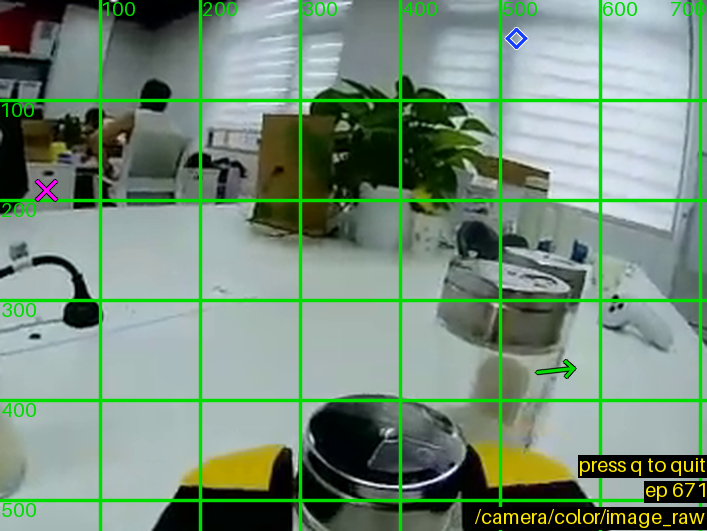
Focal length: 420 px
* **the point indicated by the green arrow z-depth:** 37.1 cm.
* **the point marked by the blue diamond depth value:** 211.0 cm.
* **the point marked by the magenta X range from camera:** 198.7 cm.
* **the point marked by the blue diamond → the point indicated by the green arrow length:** 240.8 cm.
